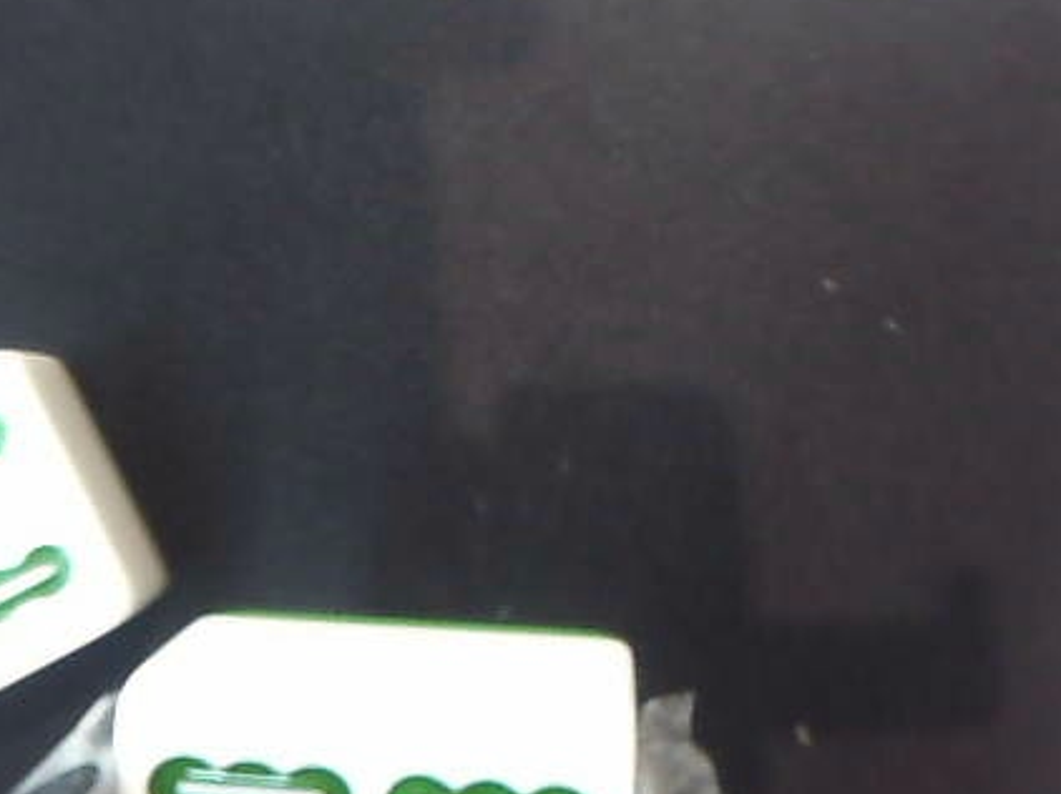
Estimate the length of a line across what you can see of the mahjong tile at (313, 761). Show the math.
True size ≈ 4.1 cm
Edges: (114, 761), (634, 761)
Size in the image = 634 - 114 = 520 px
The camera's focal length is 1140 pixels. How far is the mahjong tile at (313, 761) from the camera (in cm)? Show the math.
Depth = focal length × true size / size in the image = 1140 × 4.1 / 520 = 9.0 cm
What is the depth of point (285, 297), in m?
0.151
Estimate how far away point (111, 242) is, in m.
0.151
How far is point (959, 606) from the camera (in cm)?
15.2
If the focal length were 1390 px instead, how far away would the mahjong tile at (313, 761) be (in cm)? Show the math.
Depth = focal length × true size / size in the image = 1390 × 4.1 / 520 = 11.0 cm
